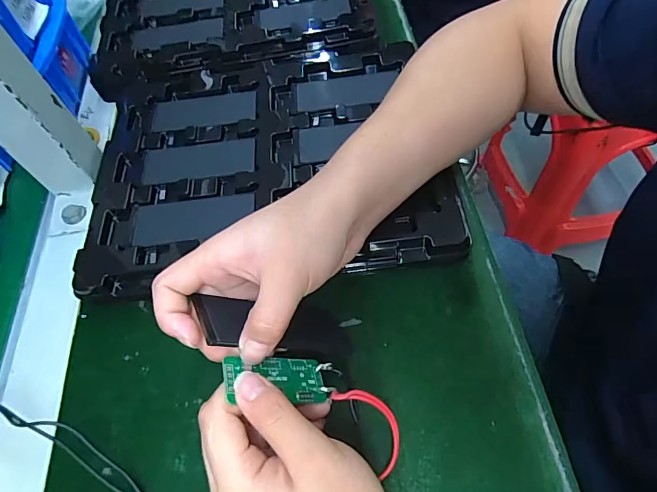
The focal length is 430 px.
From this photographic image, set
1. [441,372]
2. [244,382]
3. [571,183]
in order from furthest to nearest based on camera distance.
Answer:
[571,183]
[441,372]
[244,382]

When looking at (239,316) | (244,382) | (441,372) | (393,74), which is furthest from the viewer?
(393,74)

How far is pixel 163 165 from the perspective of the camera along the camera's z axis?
0.352 metres

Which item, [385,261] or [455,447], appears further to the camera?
[385,261]

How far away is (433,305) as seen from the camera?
0.286m

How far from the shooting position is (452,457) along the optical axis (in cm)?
24.0

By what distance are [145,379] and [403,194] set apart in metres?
0.208

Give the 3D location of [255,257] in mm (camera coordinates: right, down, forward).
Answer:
(-37, 6, 215)

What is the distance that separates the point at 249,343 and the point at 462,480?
140 millimetres

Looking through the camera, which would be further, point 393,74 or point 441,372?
point 393,74

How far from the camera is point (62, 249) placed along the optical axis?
339 mm

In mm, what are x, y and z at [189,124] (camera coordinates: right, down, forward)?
(-122, -106, 373)

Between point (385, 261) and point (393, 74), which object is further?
point (393, 74)

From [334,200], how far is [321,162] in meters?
0.119

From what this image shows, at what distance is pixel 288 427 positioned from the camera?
187 mm

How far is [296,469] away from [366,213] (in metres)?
0.135

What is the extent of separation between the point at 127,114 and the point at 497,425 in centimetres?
37.9

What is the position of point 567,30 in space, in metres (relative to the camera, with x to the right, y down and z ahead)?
(0.149, -0.135, 0.268)

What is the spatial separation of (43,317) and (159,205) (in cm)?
11.5

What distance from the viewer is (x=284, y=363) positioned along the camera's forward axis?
228 millimetres

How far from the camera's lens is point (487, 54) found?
29.3 centimetres

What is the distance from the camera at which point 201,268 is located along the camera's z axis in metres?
0.219

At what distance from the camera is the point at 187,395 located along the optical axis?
275 mm
